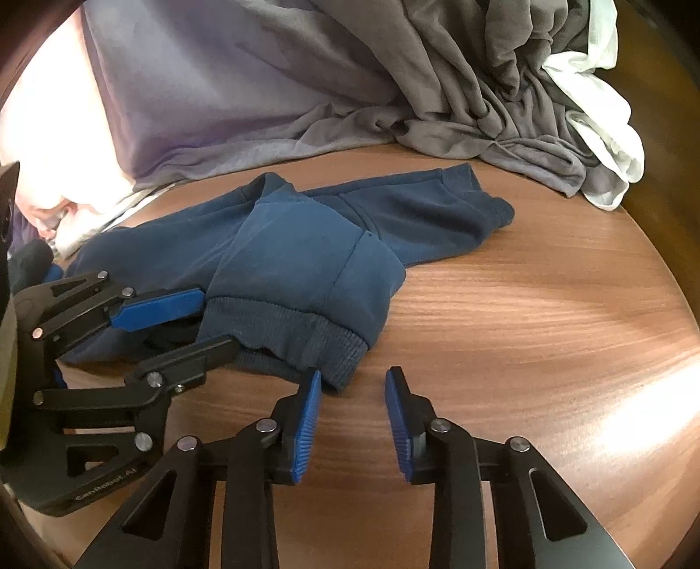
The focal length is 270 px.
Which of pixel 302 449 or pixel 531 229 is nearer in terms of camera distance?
pixel 302 449

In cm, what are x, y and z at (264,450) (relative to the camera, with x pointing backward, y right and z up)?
(-6.4, -2.5, -4.1)

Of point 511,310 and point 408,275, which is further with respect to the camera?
point 408,275

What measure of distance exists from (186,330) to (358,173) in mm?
220

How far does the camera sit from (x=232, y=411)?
11.8 centimetres

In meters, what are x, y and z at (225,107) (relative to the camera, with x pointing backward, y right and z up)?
(-0.266, -0.173, 0.264)

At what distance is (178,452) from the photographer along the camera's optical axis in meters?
0.056

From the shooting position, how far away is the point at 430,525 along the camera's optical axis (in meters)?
0.078

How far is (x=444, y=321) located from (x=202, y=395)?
0.136 meters

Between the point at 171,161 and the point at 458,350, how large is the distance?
19.40 inches

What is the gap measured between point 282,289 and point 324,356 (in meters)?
0.039

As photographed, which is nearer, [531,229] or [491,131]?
[531,229]

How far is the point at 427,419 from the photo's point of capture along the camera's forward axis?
8.1 centimetres

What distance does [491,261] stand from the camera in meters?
0.160

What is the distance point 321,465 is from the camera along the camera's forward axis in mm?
100

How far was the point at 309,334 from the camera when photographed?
128 mm

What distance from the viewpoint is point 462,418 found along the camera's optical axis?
10.5cm

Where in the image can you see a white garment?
(604, 140)
